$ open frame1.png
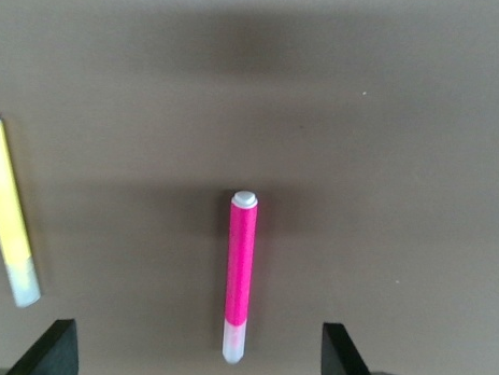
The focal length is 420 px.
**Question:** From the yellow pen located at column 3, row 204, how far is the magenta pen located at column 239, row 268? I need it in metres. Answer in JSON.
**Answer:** {"estimate_m": 0.152}

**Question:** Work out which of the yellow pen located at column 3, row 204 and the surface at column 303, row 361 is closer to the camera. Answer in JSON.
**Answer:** {"estimate": "yellow pen located at column 3, row 204"}

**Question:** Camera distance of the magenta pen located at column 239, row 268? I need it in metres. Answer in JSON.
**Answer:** {"estimate_m": 0.268}

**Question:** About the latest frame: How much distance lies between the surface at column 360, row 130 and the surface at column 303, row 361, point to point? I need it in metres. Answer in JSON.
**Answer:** {"estimate_m": 0.184}

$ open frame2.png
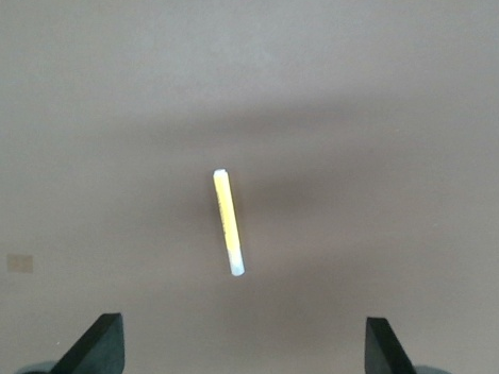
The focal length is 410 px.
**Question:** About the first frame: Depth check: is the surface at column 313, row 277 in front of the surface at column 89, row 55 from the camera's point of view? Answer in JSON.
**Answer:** {"estimate": false}

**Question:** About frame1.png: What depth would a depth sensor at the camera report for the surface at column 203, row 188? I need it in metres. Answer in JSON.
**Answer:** {"estimate_m": 0.256}

